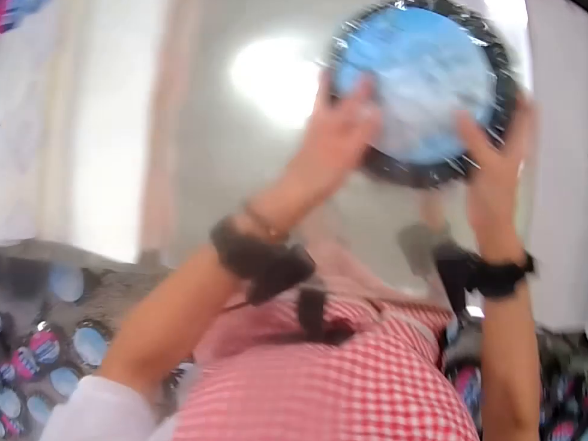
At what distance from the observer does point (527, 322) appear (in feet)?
0.96

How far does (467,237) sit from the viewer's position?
332 mm

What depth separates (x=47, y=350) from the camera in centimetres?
109.3

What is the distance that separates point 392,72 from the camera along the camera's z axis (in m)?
0.33

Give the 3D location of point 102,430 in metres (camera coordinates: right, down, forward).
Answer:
(-0.124, 0.137, 0.190)

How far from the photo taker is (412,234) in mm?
446

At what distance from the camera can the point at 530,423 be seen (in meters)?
0.26

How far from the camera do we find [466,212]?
329mm

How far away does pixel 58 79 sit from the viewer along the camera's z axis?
0.39m

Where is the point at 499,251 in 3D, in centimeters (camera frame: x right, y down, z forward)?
(19.0, 2.2, 30.2)

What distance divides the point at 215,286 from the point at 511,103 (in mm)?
312

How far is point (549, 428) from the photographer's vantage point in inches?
41.85

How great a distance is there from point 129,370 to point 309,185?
8.59 inches

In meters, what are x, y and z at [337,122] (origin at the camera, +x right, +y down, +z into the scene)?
(0.041, -0.091, 0.331)

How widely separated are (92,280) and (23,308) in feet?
1.59
